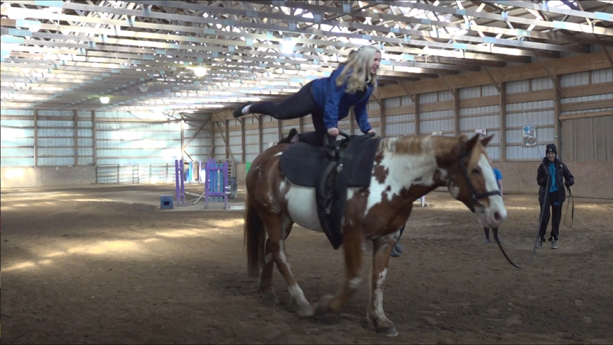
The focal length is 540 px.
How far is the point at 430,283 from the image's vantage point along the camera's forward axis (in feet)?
18.3

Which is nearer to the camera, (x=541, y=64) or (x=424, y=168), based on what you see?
(x=424, y=168)

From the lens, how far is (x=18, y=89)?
24.9m

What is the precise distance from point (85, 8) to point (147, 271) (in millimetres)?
7535

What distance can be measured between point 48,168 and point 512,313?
34507mm

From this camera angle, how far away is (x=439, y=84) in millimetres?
22812

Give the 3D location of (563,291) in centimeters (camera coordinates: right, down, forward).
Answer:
(249, 115, 520)

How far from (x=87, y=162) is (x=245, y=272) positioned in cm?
3267

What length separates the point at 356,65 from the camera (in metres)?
3.96

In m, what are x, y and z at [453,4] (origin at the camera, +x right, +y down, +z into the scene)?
(3.91, -4.46, 14.26)

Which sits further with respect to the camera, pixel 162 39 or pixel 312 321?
pixel 162 39

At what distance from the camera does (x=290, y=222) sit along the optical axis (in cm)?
466

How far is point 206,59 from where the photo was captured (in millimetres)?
18688

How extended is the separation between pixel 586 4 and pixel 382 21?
5.89m

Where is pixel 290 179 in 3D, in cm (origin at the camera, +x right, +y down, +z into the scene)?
(-12, 6, 423)

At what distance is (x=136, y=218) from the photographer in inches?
516

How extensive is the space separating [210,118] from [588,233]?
3333 cm

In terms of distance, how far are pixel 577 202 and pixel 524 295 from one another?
42.3 feet

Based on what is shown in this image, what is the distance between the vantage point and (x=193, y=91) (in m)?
28.1

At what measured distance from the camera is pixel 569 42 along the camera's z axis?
53.9ft

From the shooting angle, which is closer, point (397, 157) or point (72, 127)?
point (397, 157)

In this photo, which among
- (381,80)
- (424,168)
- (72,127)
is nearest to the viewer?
(424,168)

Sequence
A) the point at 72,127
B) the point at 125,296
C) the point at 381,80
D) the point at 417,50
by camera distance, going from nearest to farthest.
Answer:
the point at 125,296
the point at 417,50
the point at 381,80
the point at 72,127
